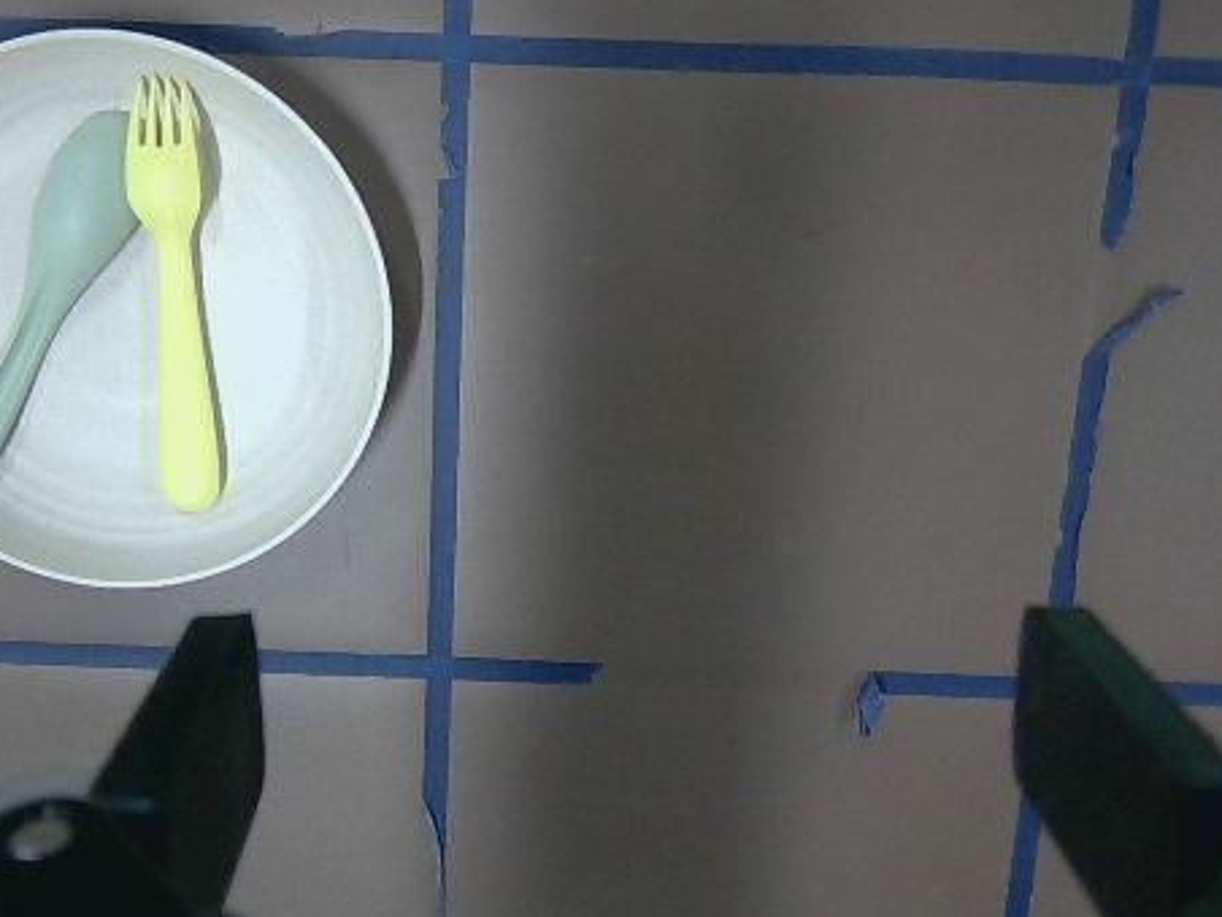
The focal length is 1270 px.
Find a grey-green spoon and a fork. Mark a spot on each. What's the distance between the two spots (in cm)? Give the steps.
Grey-green spoon: at (79, 223), depth: about 44.3 cm
Fork: at (163, 174), depth: about 43.6 cm
Gap across the image: about 3.5 cm
Depth gap = 44.3 - 43.6 = 0.7 cm
Distance = sqrt(gap across the image^2 + depth gap^2) = sqrt(3.5^2 + 0.7^2) = 3.6 cm
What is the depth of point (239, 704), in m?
0.14
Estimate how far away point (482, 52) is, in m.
0.45
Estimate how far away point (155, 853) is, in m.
0.11
